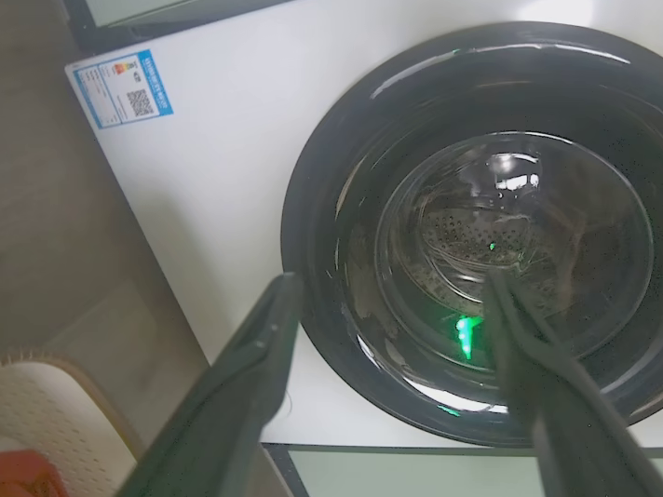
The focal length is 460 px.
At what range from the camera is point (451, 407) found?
0.565 m

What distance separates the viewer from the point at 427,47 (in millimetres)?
378

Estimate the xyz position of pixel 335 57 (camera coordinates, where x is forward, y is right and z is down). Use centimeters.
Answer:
(43.6, 0.3, -18.4)

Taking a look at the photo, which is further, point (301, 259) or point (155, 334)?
point (155, 334)

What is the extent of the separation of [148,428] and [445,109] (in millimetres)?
552

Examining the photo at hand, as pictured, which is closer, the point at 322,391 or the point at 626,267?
the point at 626,267

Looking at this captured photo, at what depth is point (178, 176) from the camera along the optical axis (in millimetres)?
575

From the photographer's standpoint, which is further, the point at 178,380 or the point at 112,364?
the point at 178,380

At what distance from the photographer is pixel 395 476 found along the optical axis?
2.490 feet

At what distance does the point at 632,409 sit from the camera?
1.597ft

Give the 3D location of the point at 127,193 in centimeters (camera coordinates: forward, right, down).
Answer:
(61.9, -25.6, -7.1)

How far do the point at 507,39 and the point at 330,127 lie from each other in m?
0.178

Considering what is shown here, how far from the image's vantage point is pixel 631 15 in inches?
13.06

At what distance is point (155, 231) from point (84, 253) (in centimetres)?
8.5

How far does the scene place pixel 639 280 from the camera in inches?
17.58

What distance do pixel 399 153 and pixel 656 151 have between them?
233 millimetres

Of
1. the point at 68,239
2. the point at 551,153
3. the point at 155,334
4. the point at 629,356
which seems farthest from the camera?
the point at 155,334

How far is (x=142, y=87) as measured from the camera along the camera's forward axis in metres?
0.530

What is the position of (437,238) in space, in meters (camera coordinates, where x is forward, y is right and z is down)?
(0.513, 0.119, -0.011)

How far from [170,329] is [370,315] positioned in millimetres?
311

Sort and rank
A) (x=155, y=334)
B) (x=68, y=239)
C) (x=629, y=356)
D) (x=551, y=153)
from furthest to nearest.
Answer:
(x=155, y=334)
(x=68, y=239)
(x=629, y=356)
(x=551, y=153)

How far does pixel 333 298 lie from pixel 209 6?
0.332 m

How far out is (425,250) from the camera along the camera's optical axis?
1.710 feet
